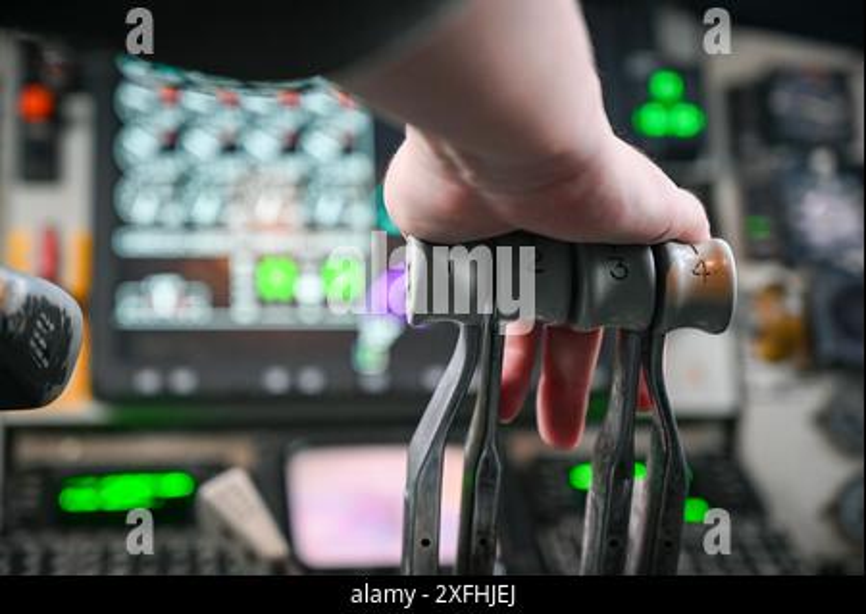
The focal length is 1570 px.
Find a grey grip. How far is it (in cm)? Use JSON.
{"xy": [614, 287], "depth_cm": 48.4}
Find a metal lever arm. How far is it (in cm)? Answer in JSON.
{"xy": [482, 464], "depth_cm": 50.6}
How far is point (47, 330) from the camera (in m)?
0.460
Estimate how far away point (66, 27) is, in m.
0.369
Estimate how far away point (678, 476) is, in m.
0.523
